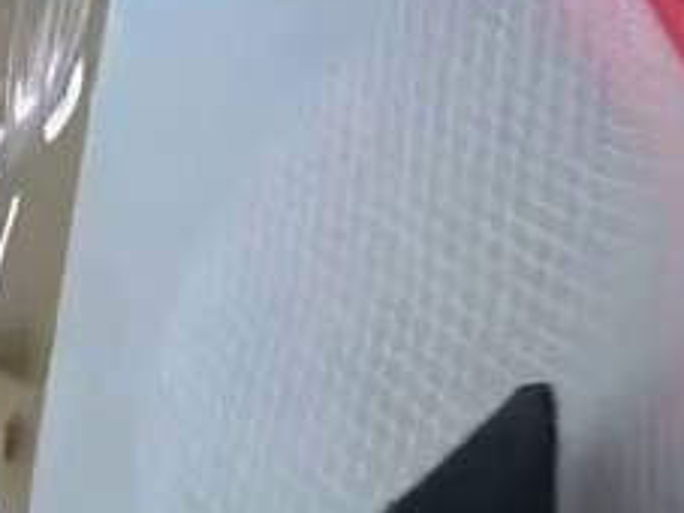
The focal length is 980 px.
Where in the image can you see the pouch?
[369, 173]

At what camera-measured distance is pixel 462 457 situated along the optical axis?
0.085 m

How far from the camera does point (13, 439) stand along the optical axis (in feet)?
1.070

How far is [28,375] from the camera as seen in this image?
0.329m

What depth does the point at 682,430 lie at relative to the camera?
93mm
